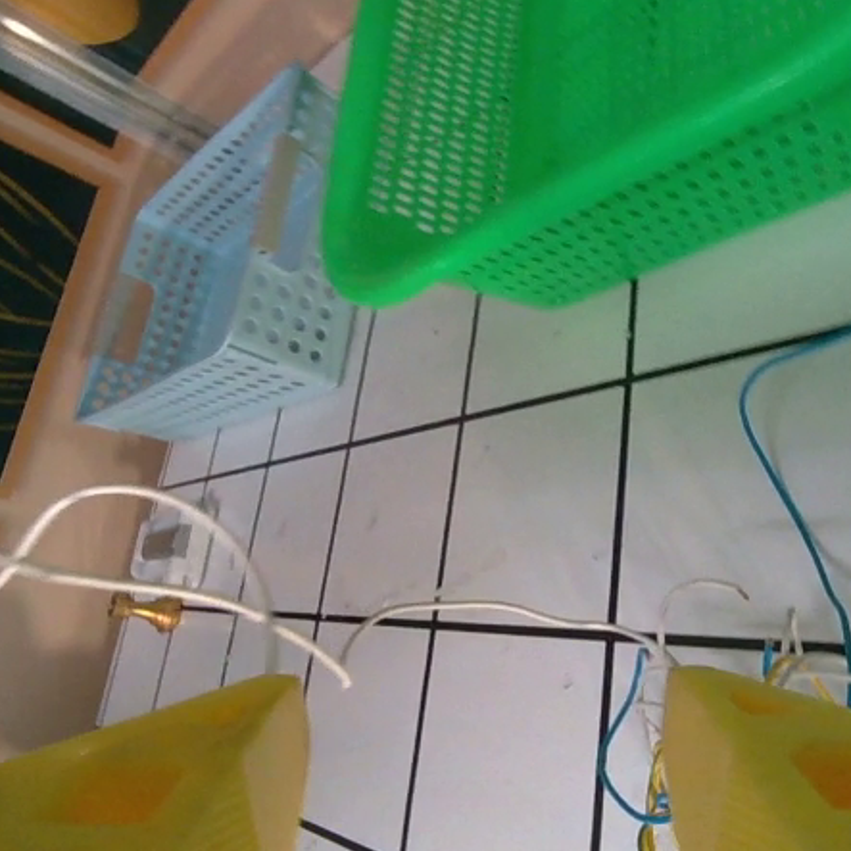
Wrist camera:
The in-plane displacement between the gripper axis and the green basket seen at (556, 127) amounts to 4.3 cm to the right and 4.0 cm up.
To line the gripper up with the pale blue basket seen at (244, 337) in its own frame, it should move 12.8 cm to the left and 7.1 cm down.
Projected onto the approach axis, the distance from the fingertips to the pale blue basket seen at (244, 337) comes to 34.0 cm.
